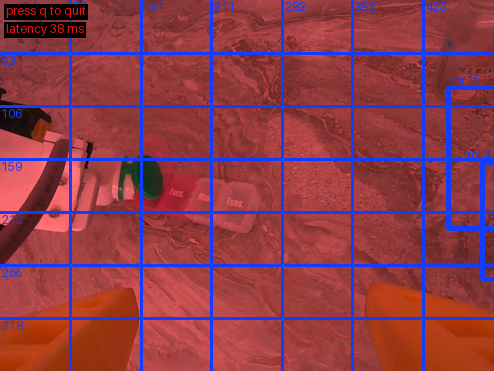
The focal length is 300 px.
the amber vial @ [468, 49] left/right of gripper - Right
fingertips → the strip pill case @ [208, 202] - 17 cm
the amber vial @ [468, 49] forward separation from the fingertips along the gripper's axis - 17 cm
